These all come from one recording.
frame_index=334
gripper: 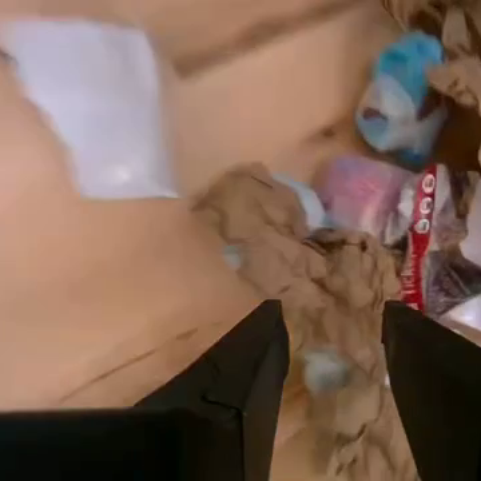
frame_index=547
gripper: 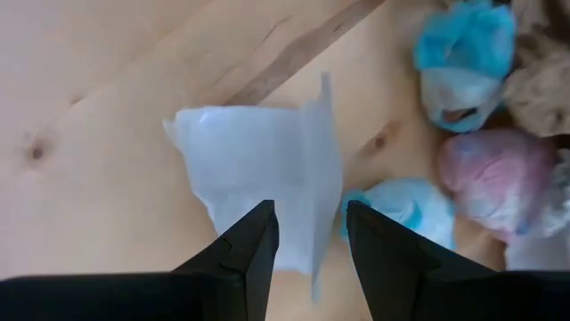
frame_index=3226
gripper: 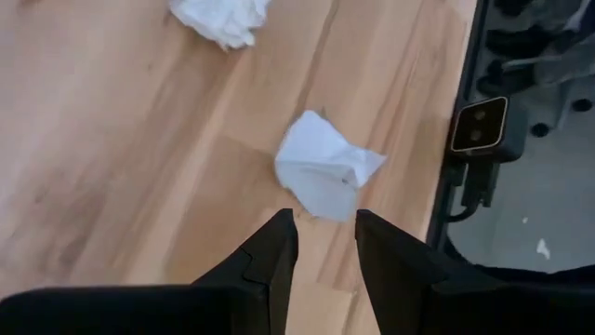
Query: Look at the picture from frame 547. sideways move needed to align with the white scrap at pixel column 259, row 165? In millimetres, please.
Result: left: 22 mm
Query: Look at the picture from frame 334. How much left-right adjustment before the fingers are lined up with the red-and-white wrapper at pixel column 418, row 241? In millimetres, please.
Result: right: 36 mm
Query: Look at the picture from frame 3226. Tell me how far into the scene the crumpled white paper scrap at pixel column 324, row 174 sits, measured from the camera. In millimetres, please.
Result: 207 mm
